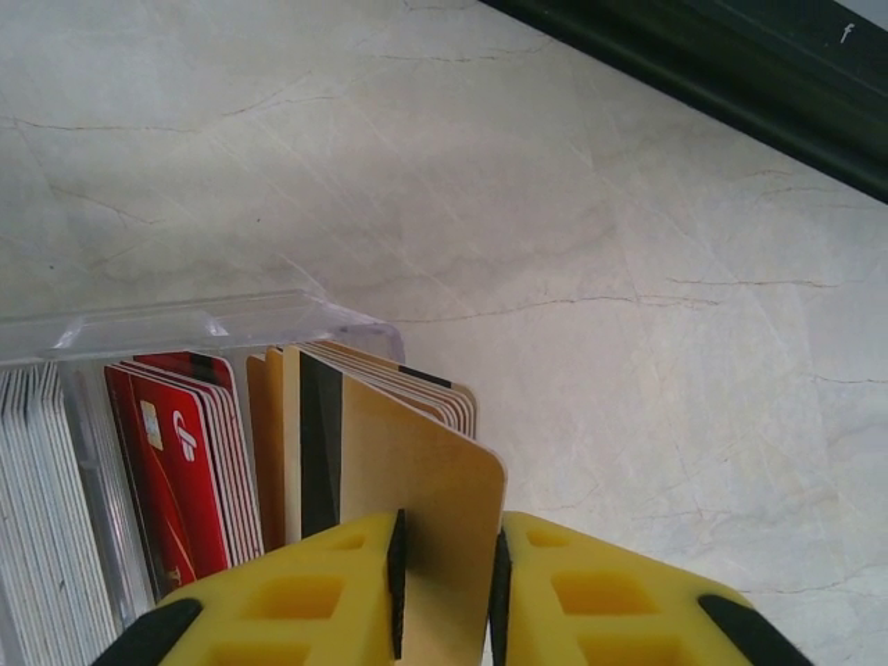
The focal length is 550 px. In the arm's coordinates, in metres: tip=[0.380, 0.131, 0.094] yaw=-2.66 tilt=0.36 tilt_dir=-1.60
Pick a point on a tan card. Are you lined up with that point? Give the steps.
Tan card: at (423, 479)
Spot straight below the gripper: (446, 540)
Offset right in the image ≈ -0.004 m
Offset up in the image ≈ 0.013 m
Image right, in the arm's axes = (cos(yaw), sin(yaw)) = (cos(-2.66), sin(-2.66)) = (-0.886, -0.463)
Image up, in the arm's axes = (-sin(yaw), cos(yaw)) = (0.463, -0.886)
Move = offset right × image right + offset up × image up = -0.004 × (-0.886, -0.463) + 0.013 × (0.463, -0.886) = (0.010, -0.010) m
Goal = tip + move = (0.380, 0.131) + (0.010, -0.010) = (0.390, 0.121) m
Distance to move = √(0.010² + (-0.010)²) = 0.014 m
Lined up (within 0.02 m)? 0.014 < 0.02, so yes
